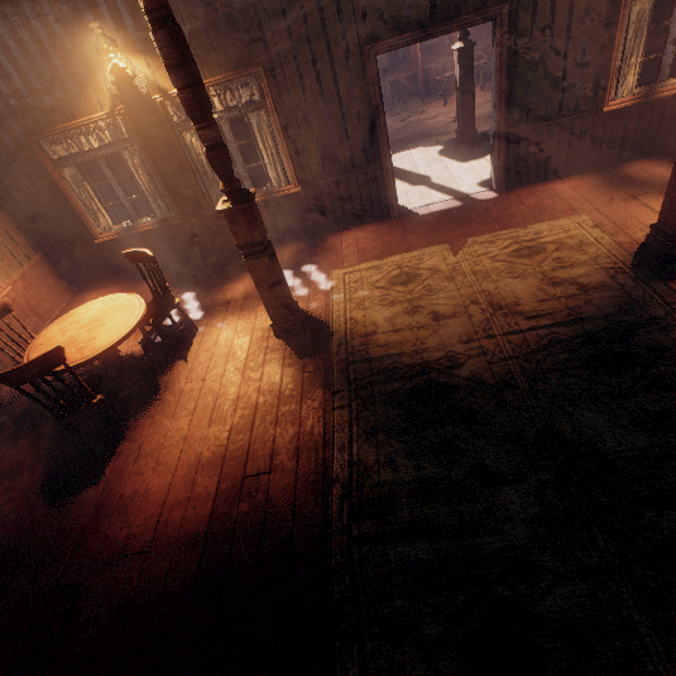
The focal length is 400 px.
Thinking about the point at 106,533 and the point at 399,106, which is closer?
the point at 106,533

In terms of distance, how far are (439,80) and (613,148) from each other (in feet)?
33.4

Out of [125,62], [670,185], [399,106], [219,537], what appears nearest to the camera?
[219,537]

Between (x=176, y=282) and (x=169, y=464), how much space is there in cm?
387

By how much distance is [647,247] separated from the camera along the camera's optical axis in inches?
182

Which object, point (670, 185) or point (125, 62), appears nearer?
point (670, 185)

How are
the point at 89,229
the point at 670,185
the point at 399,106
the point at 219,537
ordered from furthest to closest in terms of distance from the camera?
1. the point at 399,106
2. the point at 89,229
3. the point at 670,185
4. the point at 219,537

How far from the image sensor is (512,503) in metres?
2.79

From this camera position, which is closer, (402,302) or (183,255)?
(402,302)

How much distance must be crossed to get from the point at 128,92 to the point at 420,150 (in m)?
5.63

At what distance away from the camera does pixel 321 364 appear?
4453 millimetres

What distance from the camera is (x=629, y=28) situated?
5.26 metres

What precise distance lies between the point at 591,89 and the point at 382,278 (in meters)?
3.93

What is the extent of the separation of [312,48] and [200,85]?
260 cm

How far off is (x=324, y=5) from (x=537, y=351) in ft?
15.9

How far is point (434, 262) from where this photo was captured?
5.41 meters

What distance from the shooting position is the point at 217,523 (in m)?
3.27

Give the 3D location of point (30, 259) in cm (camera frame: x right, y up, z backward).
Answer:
(-517, 130, -691)

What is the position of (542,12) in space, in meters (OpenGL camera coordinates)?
(2.54, 4.02, -5.20)

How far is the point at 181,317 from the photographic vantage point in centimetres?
599

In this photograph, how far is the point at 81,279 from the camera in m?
7.47

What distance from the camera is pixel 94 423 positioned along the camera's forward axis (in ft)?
15.2

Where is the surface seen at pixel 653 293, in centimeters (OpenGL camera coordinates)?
(311, 43, -399)
